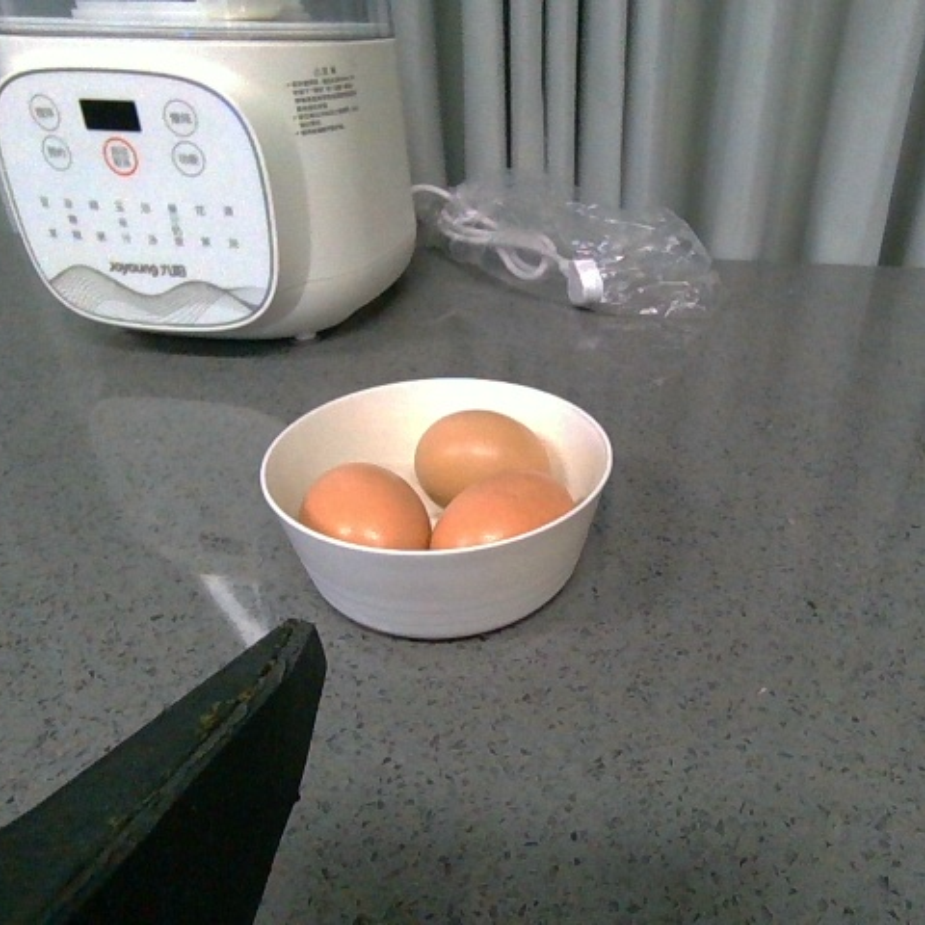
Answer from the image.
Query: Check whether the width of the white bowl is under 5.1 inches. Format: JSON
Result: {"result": true}
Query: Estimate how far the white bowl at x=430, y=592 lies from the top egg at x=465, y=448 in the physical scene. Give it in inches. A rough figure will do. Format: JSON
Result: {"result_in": 3}
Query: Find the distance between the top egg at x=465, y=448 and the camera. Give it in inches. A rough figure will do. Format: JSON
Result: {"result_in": 11}
